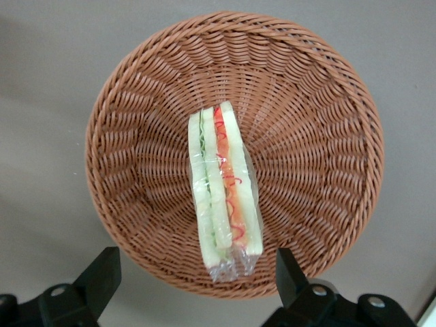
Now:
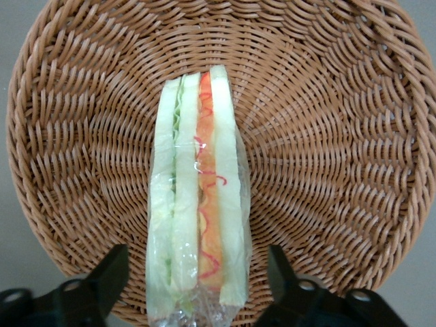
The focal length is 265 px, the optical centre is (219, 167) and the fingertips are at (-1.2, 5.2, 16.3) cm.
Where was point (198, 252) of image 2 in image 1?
[230, 226]
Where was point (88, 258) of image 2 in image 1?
[146, 246]
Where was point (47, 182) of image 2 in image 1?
[113, 195]
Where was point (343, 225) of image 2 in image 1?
[327, 201]
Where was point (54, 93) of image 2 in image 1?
[113, 133]
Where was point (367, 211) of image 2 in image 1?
[342, 189]
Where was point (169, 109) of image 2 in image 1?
[196, 136]
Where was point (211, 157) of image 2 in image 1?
[230, 166]
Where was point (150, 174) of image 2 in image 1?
[190, 182]
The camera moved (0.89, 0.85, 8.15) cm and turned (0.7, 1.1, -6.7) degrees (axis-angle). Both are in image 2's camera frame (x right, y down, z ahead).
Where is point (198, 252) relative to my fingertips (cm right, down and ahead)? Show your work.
Same point in image 1: (230, 226)
Lens distortion: small
Corrected for the turn = (230, 226) rotated by (-0.7, -1.1, 6.7) degrees = (218, 230)
Shift in y = 230 - 252 = -22 px
Pixels from centre = 230 - 167 = 63 px
Depth = (focal length · move down - pixels from centre · move ahead) / shift = (265 · 0.85 - 63 · 8.15) / (-22) = (225.25 - 513.45) / (-22) = -288.2 / (-22) = 13.1 cm
Right of the camera = (x - centre x) · depth / focal length = (198 - 219) · 13.1 / 265 = -1.0 cm
Down from the camera = (y - centre y) · depth / focal length = (252 - 167) · 13.1 / 265 = 4.2 cm
Offset = (right, down, depth) - fingertips = (-1.0, 4.2, 13.1) - (-1.2, 5.2, 16.3) = (0.2, -1.0, -3.2) cm
Between the fingers? maybe
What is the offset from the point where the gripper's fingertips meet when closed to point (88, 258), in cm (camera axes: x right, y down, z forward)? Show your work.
Same point in image 1: (146, 246)
Lens distortion: small
Corrected for the turn = (146, 246) rotated by (-0.7, -1.1, 6.7) degrees = (131, 241)
Shift in x = 131 - 88 = 43 px
Pixels from centre = 131 - 219 = -88 px
Depth = (focal length · move right - pixels from centre · move ahead) / shift = (265 · 0.89 - (-88) · 8.15) / 43 = (235.85 - (-717.2)) / 43 = 953.05 / 43 = 22.2 cm
Right of the camera = (x - centre x) · depth / focal length = (88 - 219) · 22.2 / 265 = -11.0 cm
Down from the camera = (y - centre y) · depth / focal length = (258 - 167) · 22.2 / 265 = 7.6 cm
Offset = (right, down, depth) - fingertips = (-11.0, 7.6, 22.2) - (-1.2, 5.2, 16.3) = (-9.8, 2.4, 5.9) cm
Between the fingers? no
